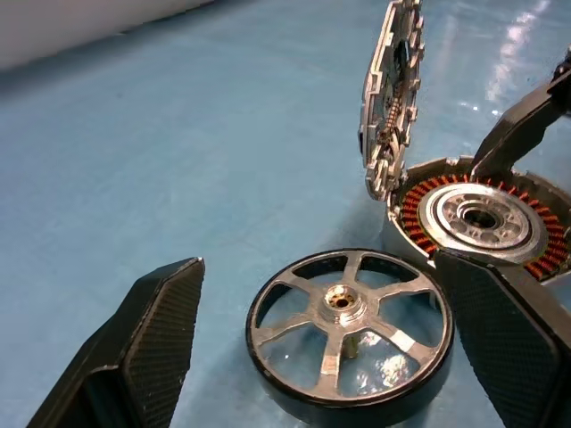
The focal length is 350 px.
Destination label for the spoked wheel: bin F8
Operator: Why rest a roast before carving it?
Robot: Resting lets the juices settle so that less is lost when the meat is cut.
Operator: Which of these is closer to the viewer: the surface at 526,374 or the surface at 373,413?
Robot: surface at 526,374
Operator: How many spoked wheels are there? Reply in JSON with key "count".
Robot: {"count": 1}
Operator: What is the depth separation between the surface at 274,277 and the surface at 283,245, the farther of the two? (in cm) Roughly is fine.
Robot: 5
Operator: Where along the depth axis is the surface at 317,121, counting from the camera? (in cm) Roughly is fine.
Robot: 31
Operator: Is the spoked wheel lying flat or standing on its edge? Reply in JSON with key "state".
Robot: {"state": "lying flat"}
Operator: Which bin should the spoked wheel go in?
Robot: The spoked wheel should go in bin F8.
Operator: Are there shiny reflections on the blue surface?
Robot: Yes, bright reflections show on the blue surface, especially toward the upper right.
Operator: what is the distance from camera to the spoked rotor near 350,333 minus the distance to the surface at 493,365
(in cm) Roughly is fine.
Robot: 6
